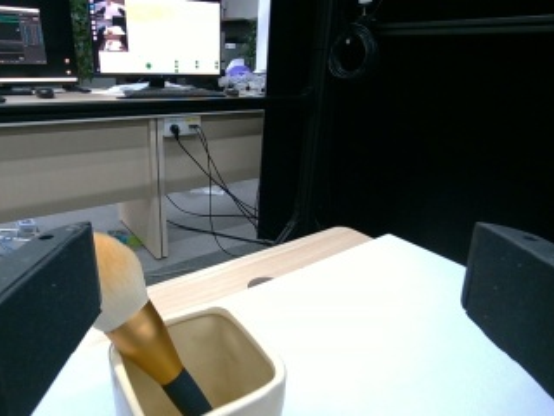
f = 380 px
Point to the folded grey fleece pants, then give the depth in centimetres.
not found
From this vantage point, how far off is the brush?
20 cm
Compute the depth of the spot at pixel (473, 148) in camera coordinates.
113 cm
